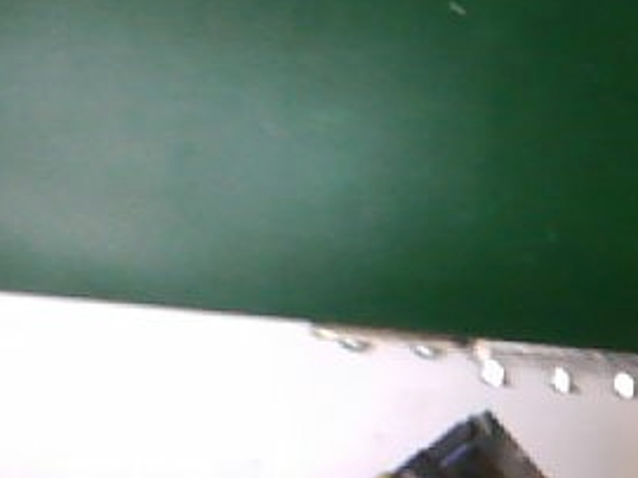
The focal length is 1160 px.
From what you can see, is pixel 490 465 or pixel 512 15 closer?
pixel 490 465

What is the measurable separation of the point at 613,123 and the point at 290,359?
11.5cm

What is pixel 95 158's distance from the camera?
24.5 cm

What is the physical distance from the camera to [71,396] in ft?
1.033

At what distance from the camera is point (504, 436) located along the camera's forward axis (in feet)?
0.396

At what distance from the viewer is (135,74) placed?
24.5 cm

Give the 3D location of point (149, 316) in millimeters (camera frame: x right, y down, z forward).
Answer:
(-45, 21, 314)

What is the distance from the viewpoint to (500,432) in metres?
0.120

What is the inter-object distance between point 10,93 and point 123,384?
0.317ft

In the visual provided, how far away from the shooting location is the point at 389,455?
12.08 inches

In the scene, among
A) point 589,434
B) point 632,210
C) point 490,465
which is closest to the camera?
point 490,465

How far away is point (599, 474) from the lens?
302mm

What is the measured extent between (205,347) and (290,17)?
0.105 metres

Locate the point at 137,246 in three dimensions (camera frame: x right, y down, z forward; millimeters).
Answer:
(-37, 2, 244)

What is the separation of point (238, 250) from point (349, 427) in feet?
0.281

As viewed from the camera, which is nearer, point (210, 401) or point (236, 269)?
point (236, 269)

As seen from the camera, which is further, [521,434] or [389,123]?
[521,434]

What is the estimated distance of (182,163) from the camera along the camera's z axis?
0.799 ft

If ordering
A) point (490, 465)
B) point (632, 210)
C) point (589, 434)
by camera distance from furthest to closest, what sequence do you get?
point (589, 434)
point (632, 210)
point (490, 465)

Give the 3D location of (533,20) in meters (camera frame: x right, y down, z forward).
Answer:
(0.044, -0.045, 0.239)

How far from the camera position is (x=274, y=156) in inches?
9.54

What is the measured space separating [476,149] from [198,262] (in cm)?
6.2
